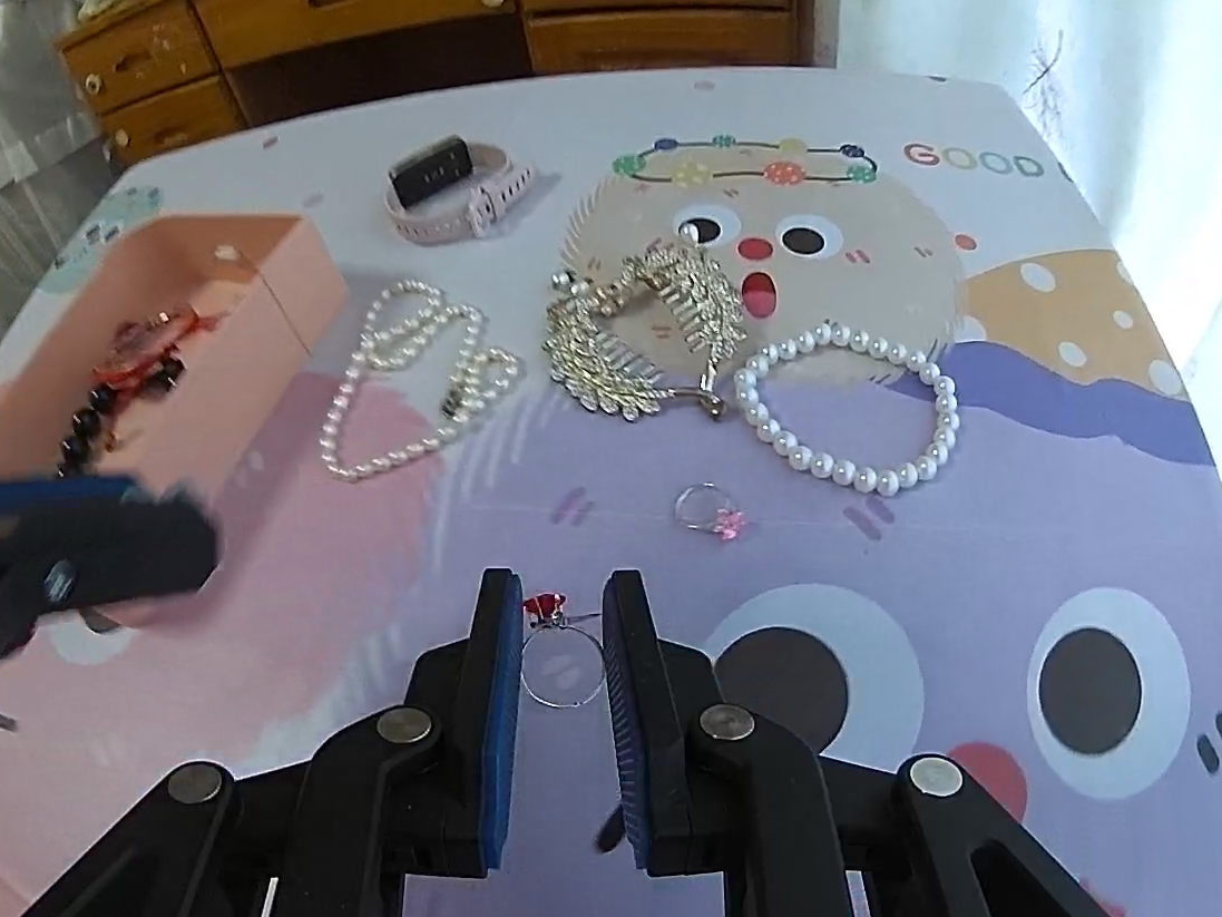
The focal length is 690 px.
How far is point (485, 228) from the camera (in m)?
0.31
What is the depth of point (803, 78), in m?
0.36
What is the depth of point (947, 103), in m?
0.33
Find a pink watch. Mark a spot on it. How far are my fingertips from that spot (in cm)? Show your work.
Where the fingertips would meet: pixel (564, 620), depth ≈ 12.9 cm
Pink watch: pixel (499, 182), depth ≈ 30.3 cm
Ahead = object depth − fingertip depth = 30.3 − 12.9 = 17.4 cm
Right of the fingertips ≈ -2.8 cm
Down from the fingertips ≈ -15.1 cm
Total distance = √(ahead² + right² + down²) = √(17.4² + (-2.8)² + (-15.1)²) = 23.2 cm
